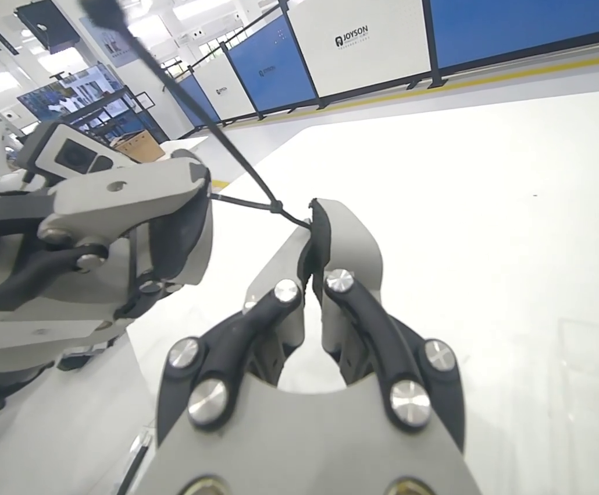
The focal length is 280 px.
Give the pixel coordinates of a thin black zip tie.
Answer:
(245, 164)

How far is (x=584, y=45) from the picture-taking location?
1.24 metres

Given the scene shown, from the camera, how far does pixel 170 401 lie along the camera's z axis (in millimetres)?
68

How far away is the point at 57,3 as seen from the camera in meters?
2.91

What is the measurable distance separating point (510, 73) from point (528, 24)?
0.834ft

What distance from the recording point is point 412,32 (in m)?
1.75

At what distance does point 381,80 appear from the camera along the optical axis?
2181 mm

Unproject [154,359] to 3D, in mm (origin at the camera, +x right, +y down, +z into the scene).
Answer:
(-159, 123, 318)

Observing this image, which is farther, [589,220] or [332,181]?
[332,181]

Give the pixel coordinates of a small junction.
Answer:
[276,209]

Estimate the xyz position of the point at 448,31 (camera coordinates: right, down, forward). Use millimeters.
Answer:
(1041, -1497, 1598)

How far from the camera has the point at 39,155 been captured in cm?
16.1

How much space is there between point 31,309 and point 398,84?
2.67 metres

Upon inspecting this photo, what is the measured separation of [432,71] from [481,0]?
498mm

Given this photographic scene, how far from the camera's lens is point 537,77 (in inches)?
51.90

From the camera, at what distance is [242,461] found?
5.5 cm

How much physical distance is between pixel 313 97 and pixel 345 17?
84.9 cm

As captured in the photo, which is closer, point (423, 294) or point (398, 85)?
point (423, 294)

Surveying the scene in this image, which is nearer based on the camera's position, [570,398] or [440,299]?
[570,398]
